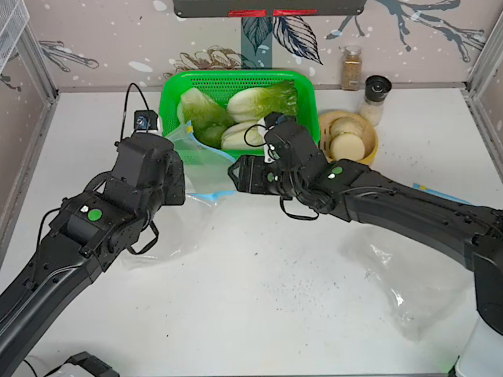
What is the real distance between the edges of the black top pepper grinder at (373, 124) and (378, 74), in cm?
12.6
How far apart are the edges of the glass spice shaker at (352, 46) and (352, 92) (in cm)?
12.2
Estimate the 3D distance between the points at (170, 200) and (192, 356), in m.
0.333
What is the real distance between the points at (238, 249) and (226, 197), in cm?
20.0
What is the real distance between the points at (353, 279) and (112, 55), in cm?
81.5
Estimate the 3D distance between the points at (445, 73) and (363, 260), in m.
0.643
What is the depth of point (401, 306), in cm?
77.2
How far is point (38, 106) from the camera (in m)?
1.258
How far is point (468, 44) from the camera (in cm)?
120.8
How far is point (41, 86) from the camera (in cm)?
123.0
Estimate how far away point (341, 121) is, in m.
1.090
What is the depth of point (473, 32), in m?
1.183
